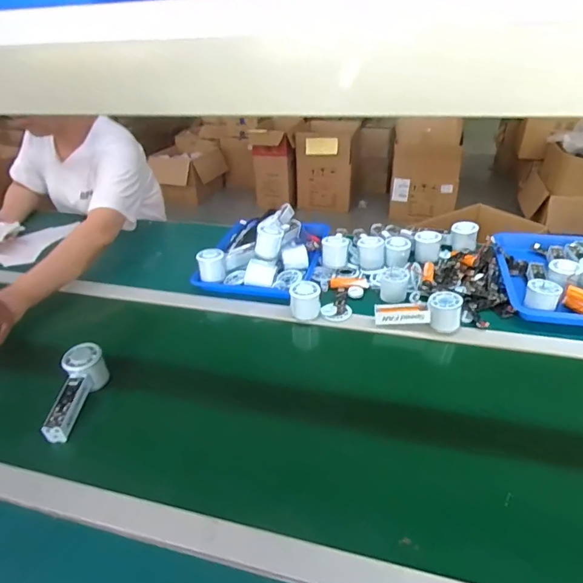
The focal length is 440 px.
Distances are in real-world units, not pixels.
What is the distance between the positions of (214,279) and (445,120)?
2.129m

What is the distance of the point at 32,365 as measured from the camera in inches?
30.86

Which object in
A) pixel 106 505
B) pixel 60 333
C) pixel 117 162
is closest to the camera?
pixel 106 505

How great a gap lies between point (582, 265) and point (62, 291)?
101.4 cm

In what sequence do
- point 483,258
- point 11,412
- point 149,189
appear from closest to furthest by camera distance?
1. point 11,412
2. point 483,258
3. point 149,189

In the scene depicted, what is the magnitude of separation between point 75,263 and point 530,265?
952 millimetres

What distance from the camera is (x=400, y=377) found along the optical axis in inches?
33.69

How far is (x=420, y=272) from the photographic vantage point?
90.7 cm

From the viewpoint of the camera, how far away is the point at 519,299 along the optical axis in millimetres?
827

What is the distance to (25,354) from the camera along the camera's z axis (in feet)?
2.604

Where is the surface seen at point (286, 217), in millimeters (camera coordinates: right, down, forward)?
(-13, -191, 1150)

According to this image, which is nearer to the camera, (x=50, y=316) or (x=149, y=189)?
(x=50, y=316)

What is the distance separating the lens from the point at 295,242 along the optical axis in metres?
1.032

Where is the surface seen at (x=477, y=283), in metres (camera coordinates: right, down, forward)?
(0.376, -0.017, 0.894)

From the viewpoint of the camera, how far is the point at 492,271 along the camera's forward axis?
91.0 cm

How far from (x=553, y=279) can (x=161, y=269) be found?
33.75 inches

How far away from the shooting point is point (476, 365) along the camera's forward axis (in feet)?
2.597

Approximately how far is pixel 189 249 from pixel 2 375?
0.525m

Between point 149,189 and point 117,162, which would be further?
point 149,189

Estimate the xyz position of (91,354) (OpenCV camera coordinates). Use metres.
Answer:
(-0.311, 0.098, 0.688)

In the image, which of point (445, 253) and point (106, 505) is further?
point (445, 253)

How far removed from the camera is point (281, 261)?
0.960 metres

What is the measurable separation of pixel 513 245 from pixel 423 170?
6.210 feet
